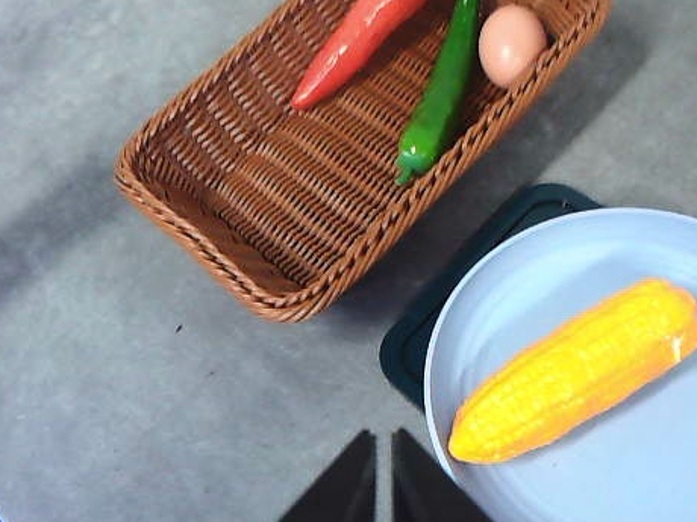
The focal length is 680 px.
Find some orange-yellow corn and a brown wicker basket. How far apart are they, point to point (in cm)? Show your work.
Orange-yellow corn: at (612, 348), depth ≈ 31.9 cm
Brown wicker basket: at (282, 197), depth ≈ 45.8 cm
Difference across the image ≈ 19.5 cm
Depth difference = 45.8 - 31.9 = 13.9 cm
Distance = √(difference across the image² + depth difference²) = √(19.5² + 13.9²) = 23.9 cm
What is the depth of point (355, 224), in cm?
43.7
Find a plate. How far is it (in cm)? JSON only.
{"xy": [687, 492], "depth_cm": 32.5}
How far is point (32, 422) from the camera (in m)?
0.436
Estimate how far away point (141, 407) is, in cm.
42.3
